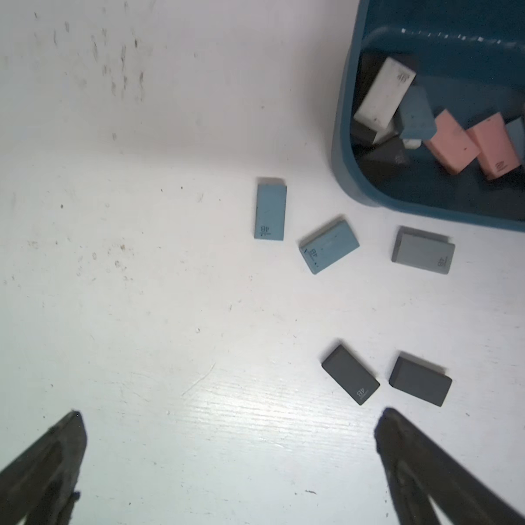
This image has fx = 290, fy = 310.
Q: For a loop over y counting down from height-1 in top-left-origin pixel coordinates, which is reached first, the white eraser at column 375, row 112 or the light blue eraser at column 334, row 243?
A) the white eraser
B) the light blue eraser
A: B
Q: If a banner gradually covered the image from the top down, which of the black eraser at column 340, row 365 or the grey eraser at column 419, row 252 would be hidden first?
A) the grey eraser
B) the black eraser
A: A
